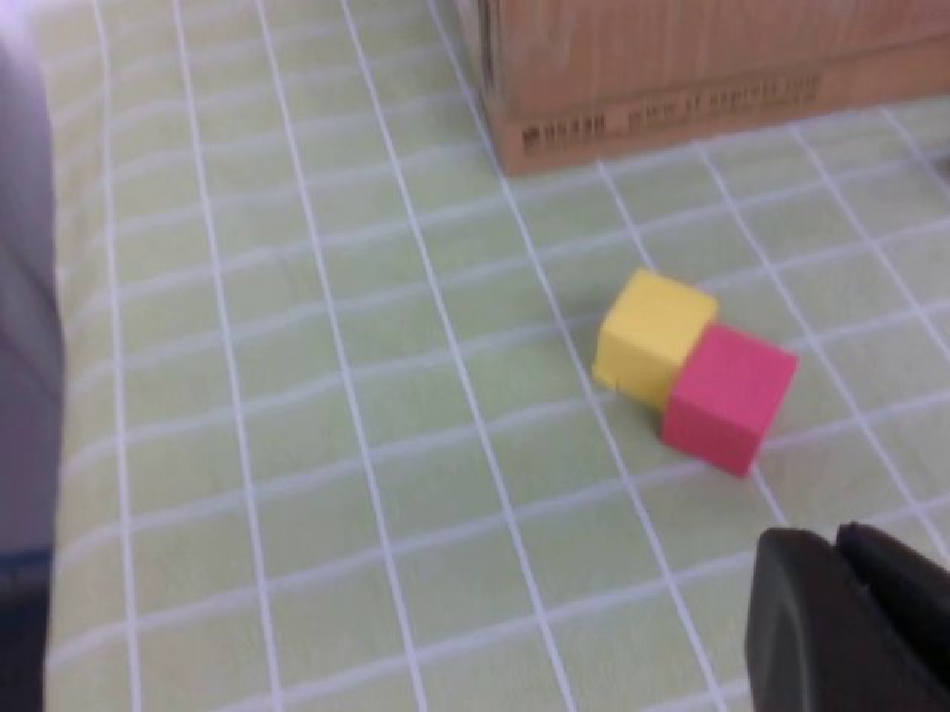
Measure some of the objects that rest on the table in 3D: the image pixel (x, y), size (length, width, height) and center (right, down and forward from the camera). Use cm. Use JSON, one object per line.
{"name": "red cube block", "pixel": [731, 389], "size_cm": [4.1, 3.6, 3.7], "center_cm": [9.7, 1.9, 34.9]}
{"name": "yellow cube block", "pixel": [649, 334], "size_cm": [3.9, 3.5, 3.7], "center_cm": [7.3, -0.4, 36.7]}

